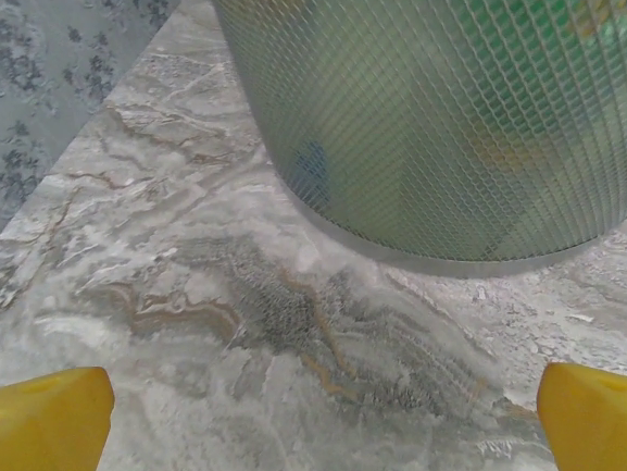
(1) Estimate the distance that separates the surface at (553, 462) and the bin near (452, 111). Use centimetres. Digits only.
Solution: 13.1
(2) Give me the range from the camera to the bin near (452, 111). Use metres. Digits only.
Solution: 0.117
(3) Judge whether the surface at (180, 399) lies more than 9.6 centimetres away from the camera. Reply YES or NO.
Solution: YES
